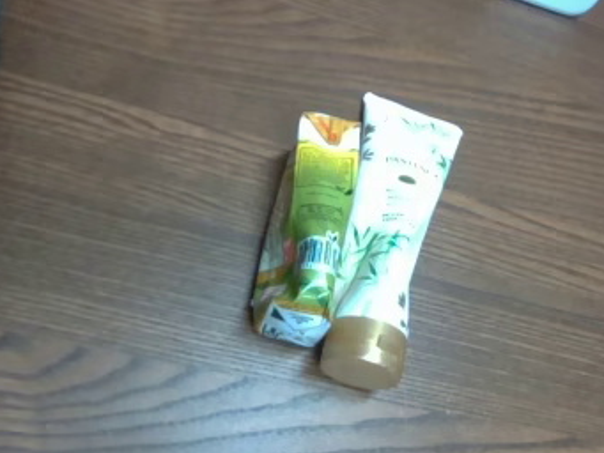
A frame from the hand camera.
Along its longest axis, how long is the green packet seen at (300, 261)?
Approx. 13.9 cm
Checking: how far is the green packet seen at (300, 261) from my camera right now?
Approx. 31.1 cm
